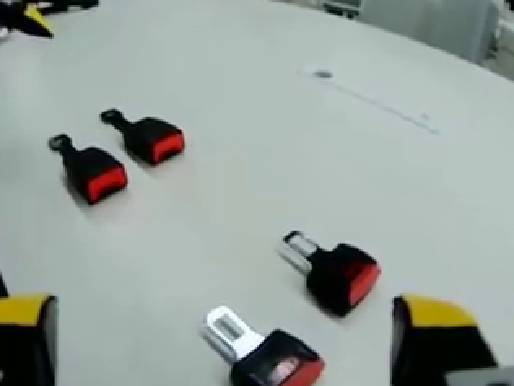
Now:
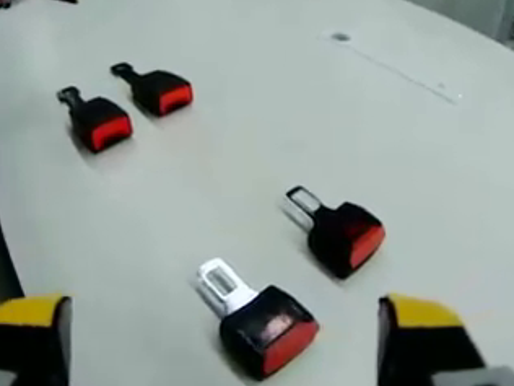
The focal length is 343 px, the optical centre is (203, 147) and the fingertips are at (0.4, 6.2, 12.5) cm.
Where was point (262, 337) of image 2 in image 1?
[273, 379]
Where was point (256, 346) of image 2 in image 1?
out of view
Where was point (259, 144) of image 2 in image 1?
[252, 189]
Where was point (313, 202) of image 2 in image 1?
[309, 246]
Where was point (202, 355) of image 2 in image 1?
out of view
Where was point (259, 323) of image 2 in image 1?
[268, 366]
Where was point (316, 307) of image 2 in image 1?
[320, 345]
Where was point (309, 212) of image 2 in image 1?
[307, 255]
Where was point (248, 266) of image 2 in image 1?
[252, 311]
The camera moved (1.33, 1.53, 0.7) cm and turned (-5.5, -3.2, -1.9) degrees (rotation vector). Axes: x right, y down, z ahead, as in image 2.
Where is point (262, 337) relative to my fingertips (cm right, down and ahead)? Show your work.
Match in image 1: (273, 379)
Lens distortion: too large to triangulate
Depth ≈ 17.1 cm
Right of the camera ≈ 3.4 cm
Down from the camera ≈ 10.8 cm
From the fingertips = (right, down, depth) - fingertips = (3.4, 10.8, 17.1) - (0.4, 6.2, 12.5) = (3.0, 4.6, 4.6) cm
Would the fingertips close on that exact spot? no
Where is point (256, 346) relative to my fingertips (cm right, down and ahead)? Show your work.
Match in image 1: out of view, so can't triangulate
Depth ≈ 16.7 cm
Right of the camera ≈ 3.0 cm
Down from the camera ≈ 11.1 cm
From the fingertips = (right, down, depth) - fingertips = (3.0, 11.1, 16.7) - (0.4, 6.2, 12.5) = (2.6, 4.9, 4.2) cm
Would the fingertips close on that exact spot? no
